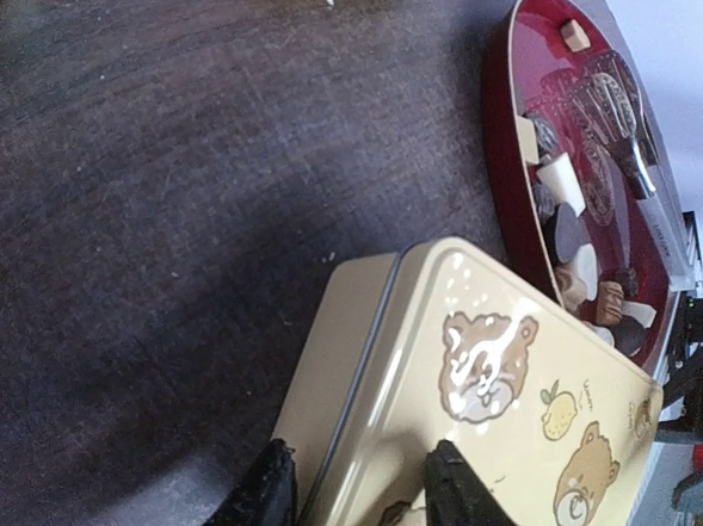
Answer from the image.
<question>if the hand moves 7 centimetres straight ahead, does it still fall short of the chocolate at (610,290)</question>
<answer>Yes</answer>
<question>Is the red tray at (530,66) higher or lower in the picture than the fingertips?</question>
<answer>The red tray at (530,66) is higher in the picture.</answer>
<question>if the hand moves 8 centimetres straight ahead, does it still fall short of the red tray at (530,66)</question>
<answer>Yes</answer>
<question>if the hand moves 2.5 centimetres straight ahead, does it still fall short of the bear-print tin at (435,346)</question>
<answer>No</answer>
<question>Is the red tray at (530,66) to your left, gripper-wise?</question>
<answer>No</answer>
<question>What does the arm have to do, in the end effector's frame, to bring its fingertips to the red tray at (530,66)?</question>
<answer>Move the gripper 11.5 centimetres right, 10.4 centimetres up and 20.5 centimetres forward.</answer>
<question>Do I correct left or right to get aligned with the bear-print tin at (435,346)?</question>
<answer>Confirmed: right.</answer>
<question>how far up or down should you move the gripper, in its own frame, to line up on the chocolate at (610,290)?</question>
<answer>Move 3.8 centimetres down.</answer>
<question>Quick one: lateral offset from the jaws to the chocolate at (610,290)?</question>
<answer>Estimate: 17.6 centimetres right.</answer>
